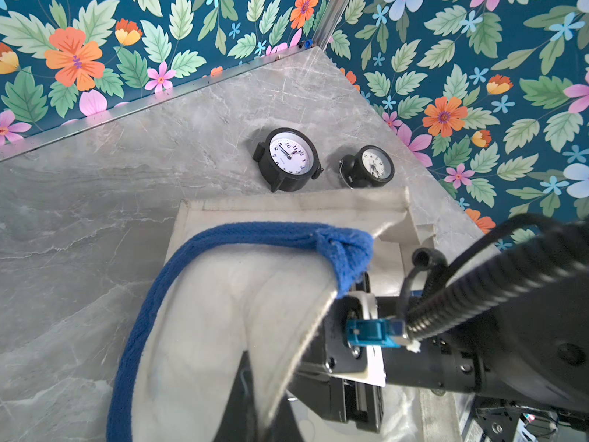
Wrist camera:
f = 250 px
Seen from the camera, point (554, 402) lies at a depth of 128 mm.
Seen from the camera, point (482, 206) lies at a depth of 653 mm.
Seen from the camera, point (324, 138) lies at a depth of 555 mm.
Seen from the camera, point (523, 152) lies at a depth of 558 mm.
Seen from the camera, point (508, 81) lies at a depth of 522 mm.
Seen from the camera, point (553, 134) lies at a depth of 521 mm.
